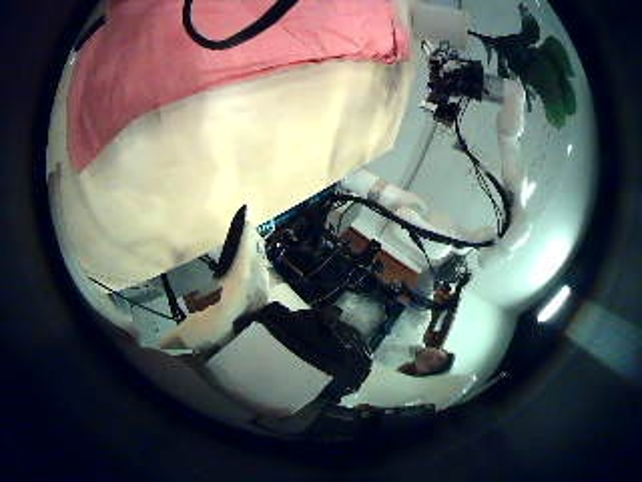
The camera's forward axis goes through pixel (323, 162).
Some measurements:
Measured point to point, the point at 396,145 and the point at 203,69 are 52.4 inches apart.
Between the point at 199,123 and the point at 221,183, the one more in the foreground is the point at 199,123.
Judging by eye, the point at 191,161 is 5.8 inches from the camera.
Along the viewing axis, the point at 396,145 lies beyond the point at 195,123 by 42.5 inches.
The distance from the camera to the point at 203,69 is 4.0 inches.
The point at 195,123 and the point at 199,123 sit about 0.2 inches from each other.
